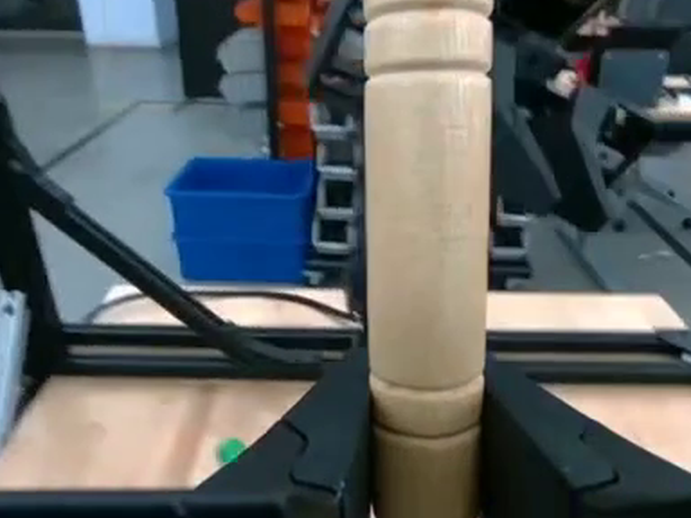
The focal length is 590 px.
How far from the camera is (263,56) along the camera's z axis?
2411 mm

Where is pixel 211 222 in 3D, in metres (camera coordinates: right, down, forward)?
(-0.505, -0.139, 2.211)

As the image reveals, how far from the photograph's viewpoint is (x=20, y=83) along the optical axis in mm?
5129

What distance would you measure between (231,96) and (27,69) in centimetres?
373.2

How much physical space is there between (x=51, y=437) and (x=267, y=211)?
1.65 metres

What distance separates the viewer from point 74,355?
0.63 meters

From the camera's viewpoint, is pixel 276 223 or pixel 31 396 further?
pixel 276 223

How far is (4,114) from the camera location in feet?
1.65

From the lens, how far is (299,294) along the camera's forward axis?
77.4 cm

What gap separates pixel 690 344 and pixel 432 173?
690mm

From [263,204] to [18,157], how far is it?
164.1 cm

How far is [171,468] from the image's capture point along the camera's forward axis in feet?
1.70

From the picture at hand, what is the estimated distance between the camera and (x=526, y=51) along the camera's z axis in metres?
0.27

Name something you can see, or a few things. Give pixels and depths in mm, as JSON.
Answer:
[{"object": "blue plastic bin", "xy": [242, 214], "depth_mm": 2180}]

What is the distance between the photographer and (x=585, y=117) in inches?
10.20

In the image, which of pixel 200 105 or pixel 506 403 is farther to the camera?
pixel 200 105

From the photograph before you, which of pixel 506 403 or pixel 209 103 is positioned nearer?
pixel 506 403

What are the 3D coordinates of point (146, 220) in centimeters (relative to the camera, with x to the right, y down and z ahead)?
(-94.3, -18.3, 277.9)
